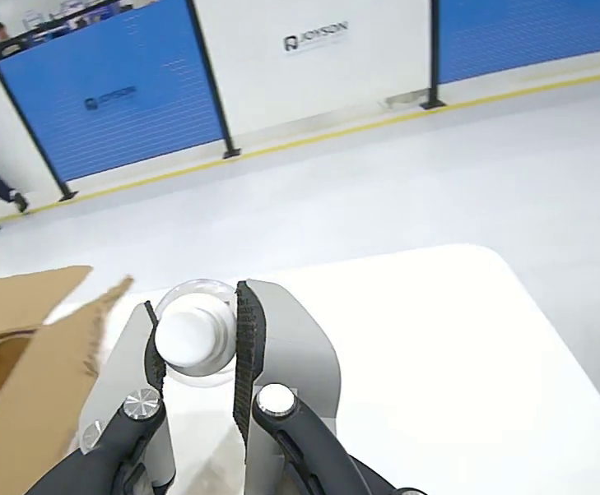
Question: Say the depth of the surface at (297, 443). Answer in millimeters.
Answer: 75

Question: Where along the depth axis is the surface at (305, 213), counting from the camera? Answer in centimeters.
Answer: 203.3

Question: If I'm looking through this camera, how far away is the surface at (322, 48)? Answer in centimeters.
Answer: 267.9

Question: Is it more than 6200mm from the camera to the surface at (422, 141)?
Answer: no

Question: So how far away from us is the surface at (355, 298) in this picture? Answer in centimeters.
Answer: 52.0

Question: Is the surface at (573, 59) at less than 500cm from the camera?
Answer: yes

